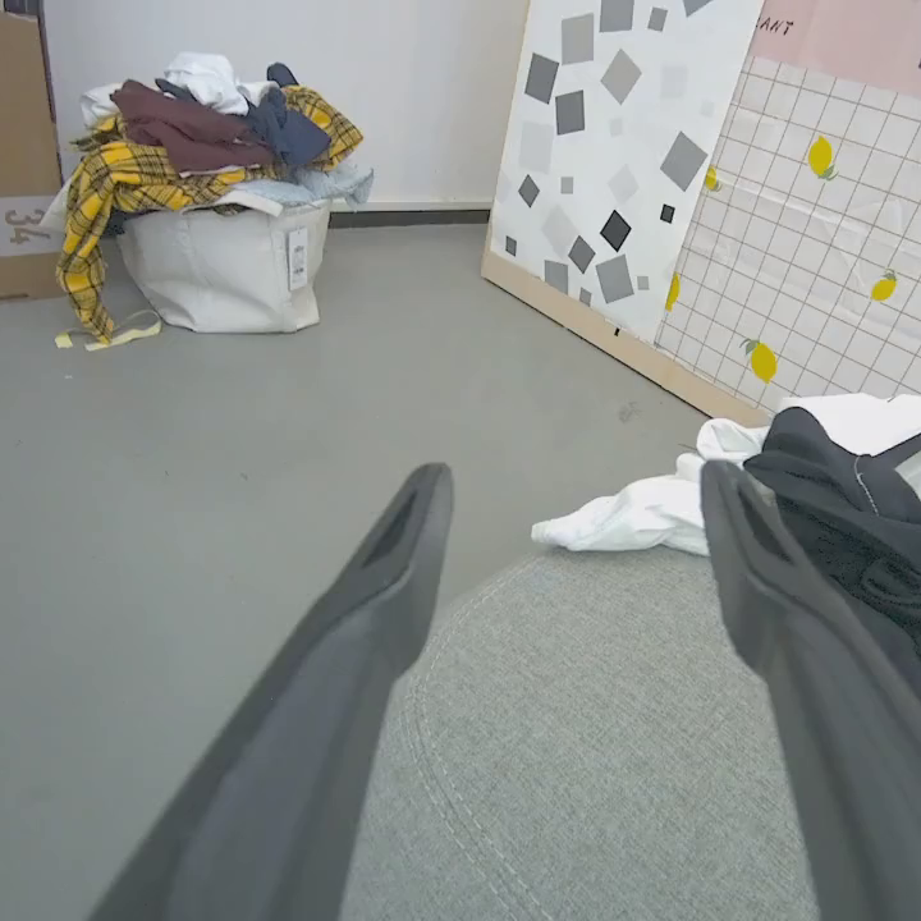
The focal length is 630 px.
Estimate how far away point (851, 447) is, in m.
0.361
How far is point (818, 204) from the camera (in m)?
1.019
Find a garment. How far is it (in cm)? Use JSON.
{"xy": [209, 142], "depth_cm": 97.2}
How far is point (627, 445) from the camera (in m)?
1.148
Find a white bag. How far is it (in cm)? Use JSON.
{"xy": [209, 260], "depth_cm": 108.7}
